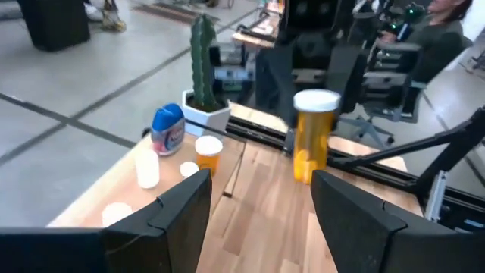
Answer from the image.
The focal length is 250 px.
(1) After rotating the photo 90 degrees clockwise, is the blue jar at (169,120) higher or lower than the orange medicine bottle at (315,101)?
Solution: Higher.
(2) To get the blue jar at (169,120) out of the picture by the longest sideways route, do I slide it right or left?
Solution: Right.
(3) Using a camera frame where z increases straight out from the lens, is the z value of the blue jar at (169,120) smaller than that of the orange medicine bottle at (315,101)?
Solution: No.
